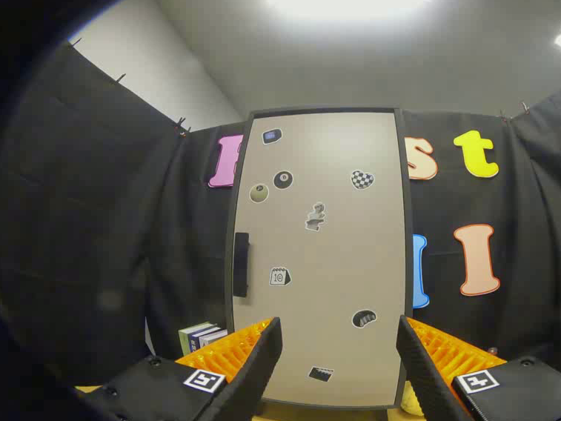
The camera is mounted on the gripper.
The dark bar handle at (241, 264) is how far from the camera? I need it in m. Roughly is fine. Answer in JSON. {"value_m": 0.50}
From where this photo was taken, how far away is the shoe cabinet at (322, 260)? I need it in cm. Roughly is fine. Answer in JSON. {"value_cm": 47}
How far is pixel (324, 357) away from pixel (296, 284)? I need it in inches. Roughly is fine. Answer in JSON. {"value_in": 8}
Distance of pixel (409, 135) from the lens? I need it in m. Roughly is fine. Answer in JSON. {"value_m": 1.01}
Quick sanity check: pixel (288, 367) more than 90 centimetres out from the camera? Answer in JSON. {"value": false}
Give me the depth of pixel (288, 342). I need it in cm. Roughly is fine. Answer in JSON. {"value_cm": 45}
